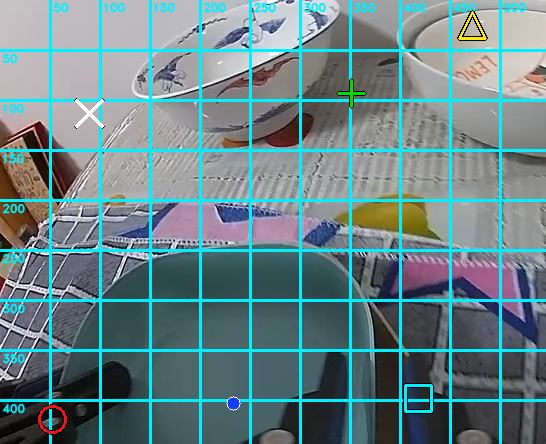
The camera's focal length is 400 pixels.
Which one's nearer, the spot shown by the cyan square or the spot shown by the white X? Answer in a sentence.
In the comparison between the spot shown by the cyan square and the spot shown by the white X, the closer to the camera is the spot shown by the cyan square.
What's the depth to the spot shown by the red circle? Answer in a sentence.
From the viewpoint of this photo, the spot shown by the red circle is 10.6cm away.
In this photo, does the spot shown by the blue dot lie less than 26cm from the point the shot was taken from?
yep
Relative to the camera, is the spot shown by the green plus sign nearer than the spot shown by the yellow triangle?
nope
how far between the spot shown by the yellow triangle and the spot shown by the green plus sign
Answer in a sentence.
Measured point to point, the spot shown by the yellow triangle and the spot shown by the green plus sign are 12.5cm apart.
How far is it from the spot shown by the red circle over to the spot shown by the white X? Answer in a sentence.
The Euclidean distance from the spot shown by the red circle to the spot shown by the white X measures 58.2cm.
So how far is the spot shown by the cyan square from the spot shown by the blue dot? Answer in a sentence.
A string stretched from the spot shown by the cyan square to the spot shown by the blue dot would measure 9.7cm.
